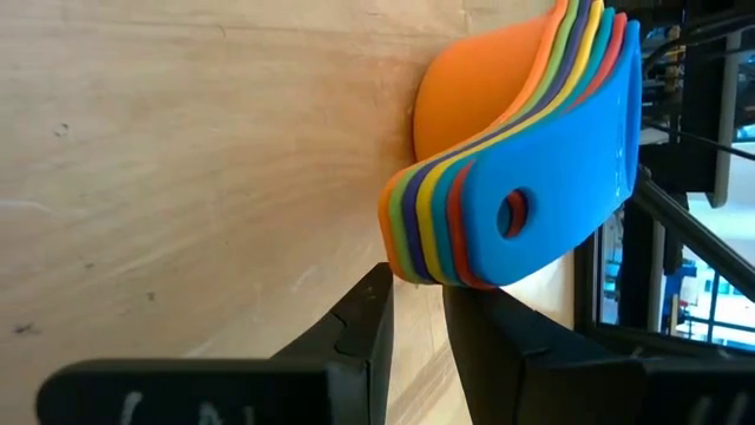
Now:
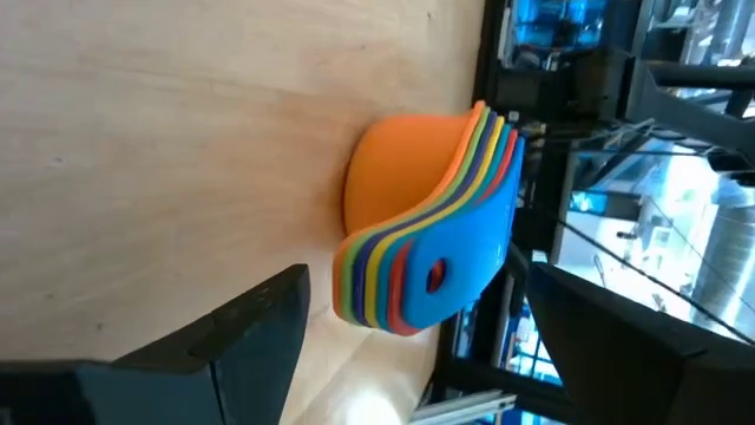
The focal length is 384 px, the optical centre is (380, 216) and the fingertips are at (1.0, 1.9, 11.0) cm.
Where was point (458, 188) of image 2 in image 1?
[542, 95]
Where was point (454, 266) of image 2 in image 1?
[539, 199]
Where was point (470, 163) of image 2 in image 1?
[556, 63]
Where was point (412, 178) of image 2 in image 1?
[488, 104]
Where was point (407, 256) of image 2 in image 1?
[463, 190]
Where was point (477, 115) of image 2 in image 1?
[563, 6]
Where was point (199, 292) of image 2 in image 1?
[258, 258]
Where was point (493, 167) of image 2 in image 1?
[593, 62]
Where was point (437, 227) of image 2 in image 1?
[504, 145]
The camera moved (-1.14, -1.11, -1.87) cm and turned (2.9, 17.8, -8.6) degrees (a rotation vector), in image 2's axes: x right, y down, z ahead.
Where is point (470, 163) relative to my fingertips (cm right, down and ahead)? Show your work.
In image 1: (556, 63)
Lens distortion: small
With the camera's turn undone = (556, 63) rotated by (-2.9, -17.8, 8.6) degrees = (441, 114)
Disparity in y = 114 - 163 = -49 px
Pixels from centre = 114 - 216 = -102 px
Depth = (focal length · move down - pixels from centre · move ahead) / disparity = (384 · (-1.11) - (-102) · (-1.87)) / (-49) = (-426.24 - 190.74) / (-49) = -616.98 / (-49) = 12.6 cm
Right of the camera = (x - centre x) · depth / focal length = (470 - 380) · 12.6 / 384 = 3.0 cm
Down from the camera = (y - centre y) · depth / focal length = (163 - 216) · 12.6 / 384 = -1.7 cm
From the fingertips = (right, down, depth) - fingertips = (3.0, -1.7, 12.6) - (1.0, 1.9, 11.0) = (2.0, -3.6, 1.6) cm
If I closed now, would that point be between the fingertips? no
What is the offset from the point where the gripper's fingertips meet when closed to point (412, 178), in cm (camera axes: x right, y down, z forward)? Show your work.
In image 1: (488, 104)
Lens distortion: small
With the camera's turn undone = (488, 104) rotated by (-2.9, -17.8, 8.6) degrees = (379, 137)
Disparity in y = 137 - 178 = -41 px
Pixels from centre = 137 - 216 = -79 px
Depth = (focal length · move down - pixels from centre · move ahead) / disparity = (384 · (-1.11) - (-79) · (-1.87)) / (-41) = (-426.24 - 147.73) / (-41) = -573.97 / (-41) = 14.0 cm
Right of the camera = (x - centre x) · depth / focal length = (412 - 380) · 14.0 / 384 = 1.2 cm
Down from the camera = (y - centre y) · depth / focal length = (178 - 216) · 14.0 / 384 = -1.4 cm
From the fingertips = (right, down, depth) - fingertips = (1.2, -1.4, 14.0) - (1.0, 1.9, 11.0) = (0.2, -3.3, 3.0) cm
If I closed now, would that point be between the fingertips? no
